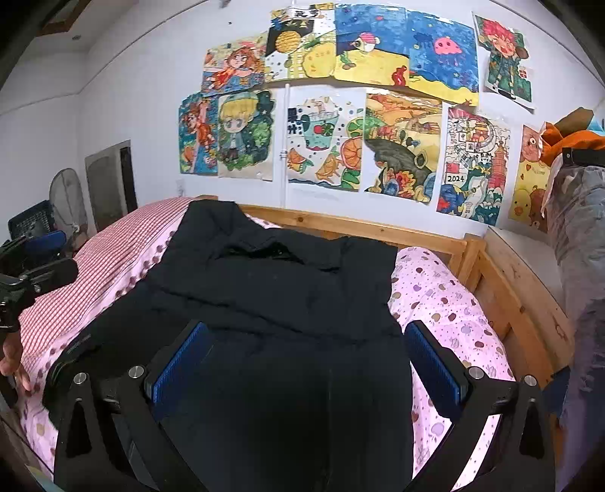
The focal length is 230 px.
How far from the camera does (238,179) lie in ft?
2.902

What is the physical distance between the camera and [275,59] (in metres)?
0.606

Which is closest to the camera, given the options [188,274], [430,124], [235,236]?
[188,274]

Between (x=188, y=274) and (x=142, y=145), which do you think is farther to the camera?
(x=142, y=145)

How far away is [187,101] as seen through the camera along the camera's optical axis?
78.4 centimetres

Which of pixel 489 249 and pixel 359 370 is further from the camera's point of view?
pixel 489 249

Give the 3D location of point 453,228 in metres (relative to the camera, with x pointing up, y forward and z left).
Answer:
(0.098, 0.697, -0.519)

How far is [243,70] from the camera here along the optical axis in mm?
661

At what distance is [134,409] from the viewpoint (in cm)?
4.5

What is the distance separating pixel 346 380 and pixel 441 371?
0.759 ft

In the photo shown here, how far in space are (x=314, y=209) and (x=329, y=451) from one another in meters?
0.761

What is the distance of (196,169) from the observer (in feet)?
3.040

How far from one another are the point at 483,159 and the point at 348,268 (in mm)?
612

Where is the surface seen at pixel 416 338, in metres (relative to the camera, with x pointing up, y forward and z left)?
(-0.037, 0.094, -0.051)

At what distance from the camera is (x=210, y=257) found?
1.501 ft

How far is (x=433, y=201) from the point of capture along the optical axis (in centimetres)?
68.9

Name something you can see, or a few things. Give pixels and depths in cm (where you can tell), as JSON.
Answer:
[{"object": "fan", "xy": [68, 200]}, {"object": "pink dotted sheet", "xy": [446, 314], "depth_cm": 36.7}]

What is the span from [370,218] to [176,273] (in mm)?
635
